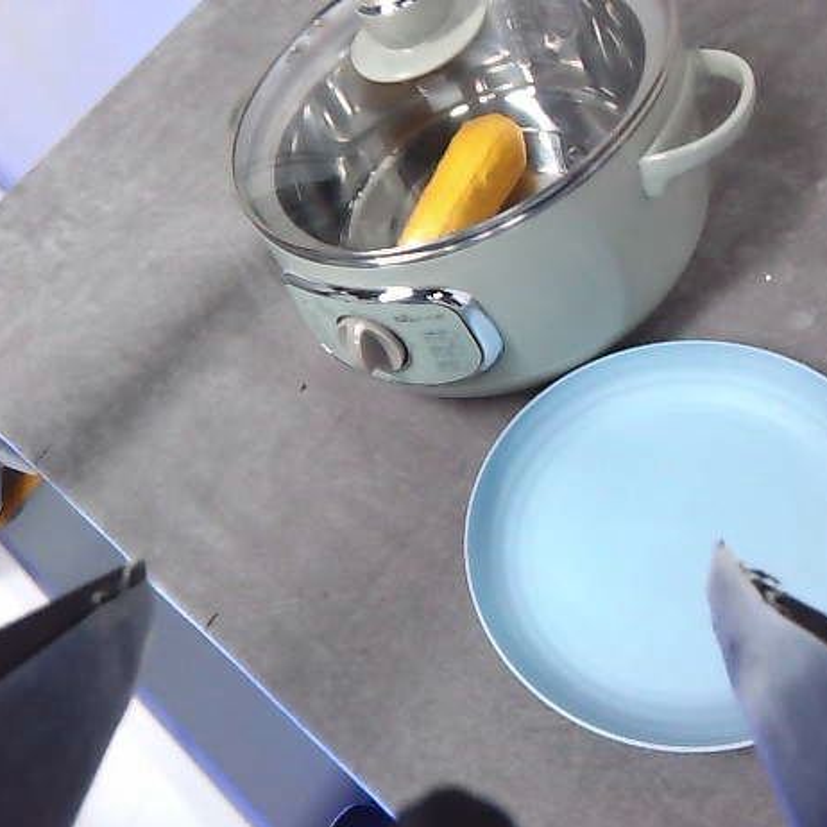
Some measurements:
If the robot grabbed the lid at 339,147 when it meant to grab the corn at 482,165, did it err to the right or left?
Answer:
left
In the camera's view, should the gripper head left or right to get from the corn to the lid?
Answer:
left
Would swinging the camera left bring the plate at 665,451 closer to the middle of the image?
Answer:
no
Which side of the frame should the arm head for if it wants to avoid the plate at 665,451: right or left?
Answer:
left
